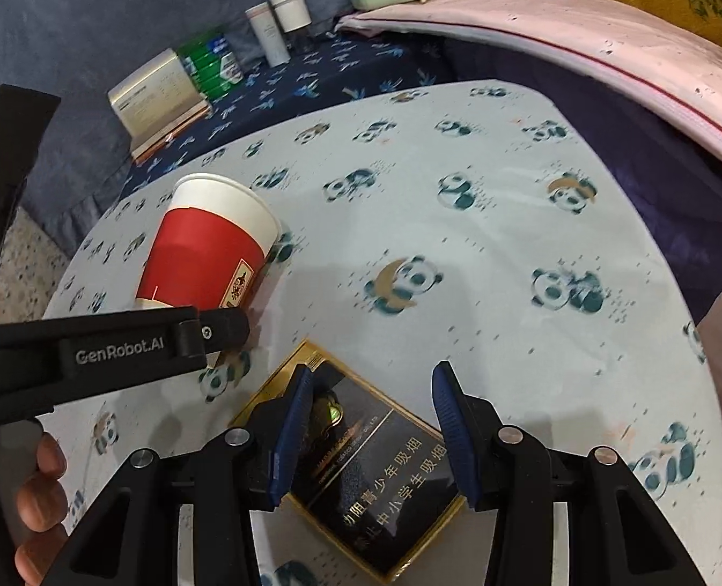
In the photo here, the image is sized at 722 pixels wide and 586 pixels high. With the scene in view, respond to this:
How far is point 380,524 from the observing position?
0.09 m

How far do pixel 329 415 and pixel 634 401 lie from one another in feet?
0.40

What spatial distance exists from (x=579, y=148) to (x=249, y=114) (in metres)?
0.51

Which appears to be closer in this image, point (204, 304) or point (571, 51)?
point (204, 304)

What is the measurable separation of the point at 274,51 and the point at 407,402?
0.90 meters

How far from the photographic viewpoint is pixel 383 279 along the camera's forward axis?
16.1cm

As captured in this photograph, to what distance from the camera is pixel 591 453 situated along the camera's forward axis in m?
0.06

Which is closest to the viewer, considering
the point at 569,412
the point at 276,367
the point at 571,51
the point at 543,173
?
the point at 569,412

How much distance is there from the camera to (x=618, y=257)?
127 millimetres

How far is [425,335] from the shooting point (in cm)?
13.7

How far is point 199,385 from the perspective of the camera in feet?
0.52

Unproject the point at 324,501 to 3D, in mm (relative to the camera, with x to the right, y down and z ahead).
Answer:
(-14, 75, 103)

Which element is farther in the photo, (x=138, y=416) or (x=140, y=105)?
(x=140, y=105)

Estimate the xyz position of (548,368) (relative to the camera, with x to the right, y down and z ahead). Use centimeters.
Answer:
(7.2, 2.9, 11.2)

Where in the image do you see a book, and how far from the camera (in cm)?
(154, 91), 60.0 cm

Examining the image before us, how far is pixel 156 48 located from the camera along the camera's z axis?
55.3 centimetres

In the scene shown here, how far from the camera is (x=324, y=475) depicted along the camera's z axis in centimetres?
10.8

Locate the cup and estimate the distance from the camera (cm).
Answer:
(204,249), 14.0 cm

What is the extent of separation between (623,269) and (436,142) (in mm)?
154
